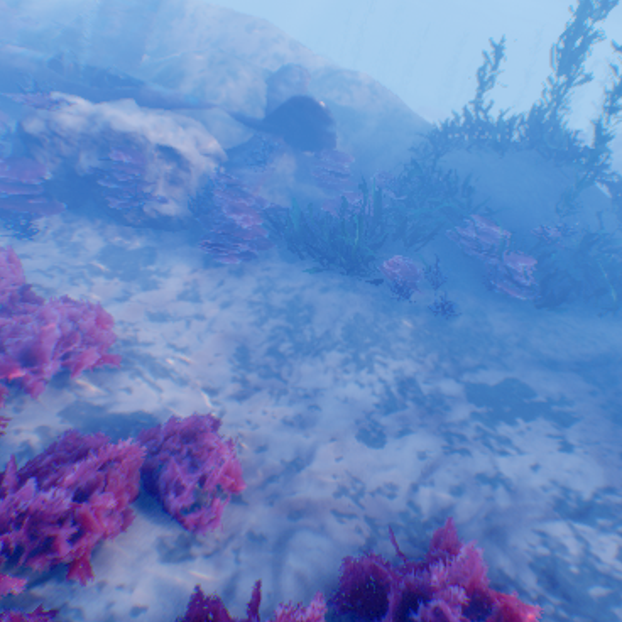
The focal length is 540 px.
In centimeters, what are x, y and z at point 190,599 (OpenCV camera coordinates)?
(-89, 216, 465)

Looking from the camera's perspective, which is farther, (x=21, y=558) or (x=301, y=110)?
(x=301, y=110)

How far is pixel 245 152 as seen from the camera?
13.3 metres

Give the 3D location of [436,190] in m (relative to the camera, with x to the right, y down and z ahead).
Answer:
(3.11, -3.01, 12.74)

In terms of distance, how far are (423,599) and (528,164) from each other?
10915 millimetres

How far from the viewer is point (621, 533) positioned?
551 centimetres

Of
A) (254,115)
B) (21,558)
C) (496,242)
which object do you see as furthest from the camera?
(254,115)

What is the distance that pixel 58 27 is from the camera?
61.4 feet

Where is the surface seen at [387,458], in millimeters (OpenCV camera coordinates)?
(990, 1770, 6954)

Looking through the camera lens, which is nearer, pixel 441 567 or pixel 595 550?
pixel 441 567

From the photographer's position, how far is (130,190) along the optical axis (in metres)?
11.5

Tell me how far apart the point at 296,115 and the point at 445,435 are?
29.2 feet

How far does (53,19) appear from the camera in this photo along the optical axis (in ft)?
67.4

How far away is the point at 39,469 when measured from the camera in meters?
5.06

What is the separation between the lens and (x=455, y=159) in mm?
13851

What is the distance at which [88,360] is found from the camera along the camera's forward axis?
276 inches

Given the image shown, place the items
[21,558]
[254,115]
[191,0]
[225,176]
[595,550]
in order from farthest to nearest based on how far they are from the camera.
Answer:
[191,0], [254,115], [225,176], [595,550], [21,558]

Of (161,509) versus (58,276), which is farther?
(58,276)

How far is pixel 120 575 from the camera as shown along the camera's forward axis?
15.5 ft

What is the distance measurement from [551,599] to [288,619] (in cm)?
264

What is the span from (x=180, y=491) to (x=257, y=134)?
962 centimetres

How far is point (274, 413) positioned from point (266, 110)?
910cm

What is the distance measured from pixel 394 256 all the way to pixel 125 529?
27.3 ft
